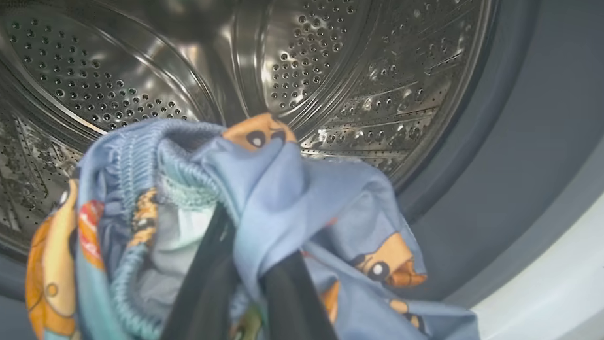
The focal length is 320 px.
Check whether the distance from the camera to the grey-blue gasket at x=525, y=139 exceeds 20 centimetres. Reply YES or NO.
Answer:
NO
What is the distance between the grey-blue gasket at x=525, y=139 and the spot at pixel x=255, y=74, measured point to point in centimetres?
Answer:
Around 32.9 centimetres
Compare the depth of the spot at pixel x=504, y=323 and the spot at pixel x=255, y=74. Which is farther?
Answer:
The spot at pixel x=255, y=74
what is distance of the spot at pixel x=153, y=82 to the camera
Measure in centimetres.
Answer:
Around 37.9 centimetres
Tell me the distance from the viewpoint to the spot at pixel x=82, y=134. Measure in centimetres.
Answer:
Around 37.9 centimetres
